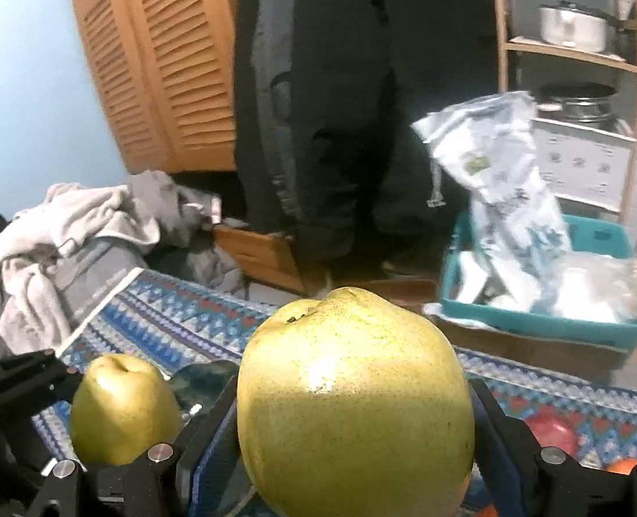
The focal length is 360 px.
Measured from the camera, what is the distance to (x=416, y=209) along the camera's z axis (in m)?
0.629

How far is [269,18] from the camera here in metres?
0.527

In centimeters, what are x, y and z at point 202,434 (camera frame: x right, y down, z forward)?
(-3.0, 4.3, 7.8)

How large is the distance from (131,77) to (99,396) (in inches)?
42.15

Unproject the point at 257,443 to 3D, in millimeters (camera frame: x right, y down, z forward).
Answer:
(-15, 43, 75)

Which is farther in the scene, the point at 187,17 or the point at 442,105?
the point at 187,17

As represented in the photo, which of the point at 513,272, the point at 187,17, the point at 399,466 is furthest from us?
the point at 187,17

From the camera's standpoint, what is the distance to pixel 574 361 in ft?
1.445

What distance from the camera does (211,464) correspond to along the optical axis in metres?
0.071

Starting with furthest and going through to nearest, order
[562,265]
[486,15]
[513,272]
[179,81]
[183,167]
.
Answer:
1. [183,167]
2. [179,81]
3. [486,15]
4. [513,272]
5. [562,265]

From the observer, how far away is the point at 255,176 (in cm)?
74.0

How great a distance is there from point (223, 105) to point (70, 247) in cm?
46.5

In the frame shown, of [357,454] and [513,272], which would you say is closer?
[357,454]

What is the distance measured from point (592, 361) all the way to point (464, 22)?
637mm

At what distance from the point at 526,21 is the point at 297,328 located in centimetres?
92.3

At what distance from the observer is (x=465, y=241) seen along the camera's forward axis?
61.4 cm

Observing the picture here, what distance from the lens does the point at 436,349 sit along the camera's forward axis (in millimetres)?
80

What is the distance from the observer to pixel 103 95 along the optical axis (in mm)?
1019

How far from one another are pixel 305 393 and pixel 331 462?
0.016 m

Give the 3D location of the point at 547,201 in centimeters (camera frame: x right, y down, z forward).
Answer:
(40.5, -11.3, 53.8)

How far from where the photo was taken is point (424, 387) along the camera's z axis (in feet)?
0.234

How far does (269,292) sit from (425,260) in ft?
1.674

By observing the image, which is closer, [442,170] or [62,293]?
[442,170]
